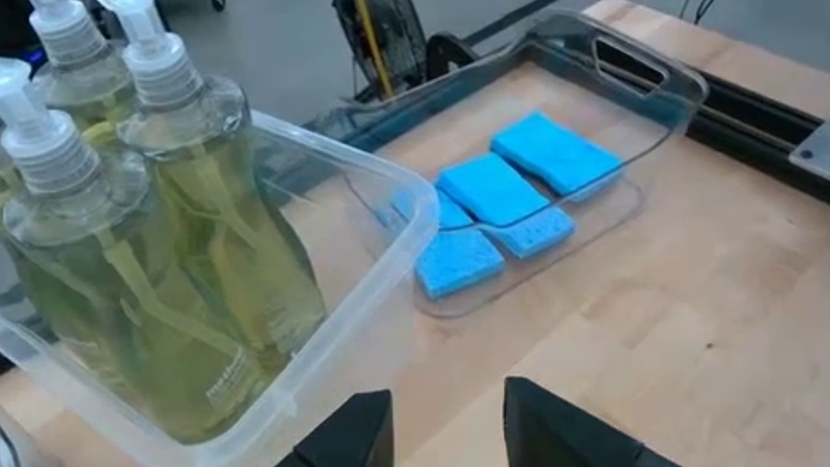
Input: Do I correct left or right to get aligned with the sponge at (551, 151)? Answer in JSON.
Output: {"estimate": "right"}
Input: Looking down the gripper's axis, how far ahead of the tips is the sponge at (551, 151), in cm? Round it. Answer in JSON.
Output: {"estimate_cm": 41}
